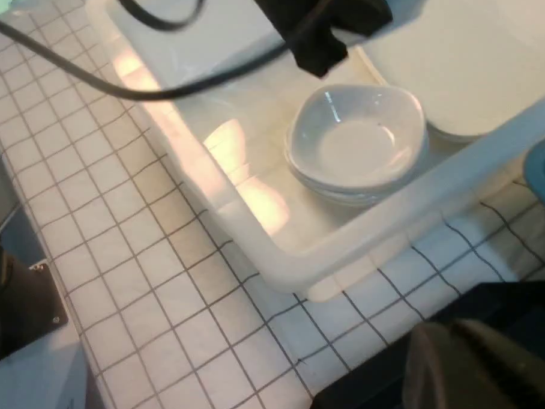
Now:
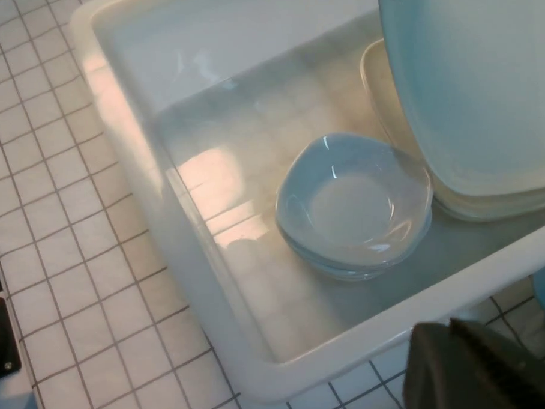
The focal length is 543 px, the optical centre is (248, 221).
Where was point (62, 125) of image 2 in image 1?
[85, 113]
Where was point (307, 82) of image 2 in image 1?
hidden
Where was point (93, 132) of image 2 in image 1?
[113, 115]
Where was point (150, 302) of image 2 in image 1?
[180, 252]
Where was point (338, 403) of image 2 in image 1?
[362, 319]
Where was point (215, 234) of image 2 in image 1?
[236, 185]
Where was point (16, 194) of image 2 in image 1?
[50, 175]
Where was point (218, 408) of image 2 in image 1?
[252, 334]
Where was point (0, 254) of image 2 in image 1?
[41, 226]
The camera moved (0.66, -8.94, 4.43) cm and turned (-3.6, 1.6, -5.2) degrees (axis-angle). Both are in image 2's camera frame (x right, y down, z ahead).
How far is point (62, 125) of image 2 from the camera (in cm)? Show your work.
In image 1: (85, 113)
Lens distortion: small
With the camera's turn undone = (85, 113) rotated by (3.6, -1.6, 5.2) degrees = (78, 60)
Shift in y = 60 − 125 = -65 px
Pixels from centre = 60 − 221 = -161 px
Depth = (focal length × move down − pixels from centre × move ahead) / shift = (543 × (-8.94) − (-161) × 4.43) / (-65) = (-4854.42 − (-713.23)) / (-65) = -4141.19 / (-65) = 63.7 cm
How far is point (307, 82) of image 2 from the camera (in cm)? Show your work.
In image 1: hidden, so can't triangulate
Depth by eye ≈ 61.1 cm
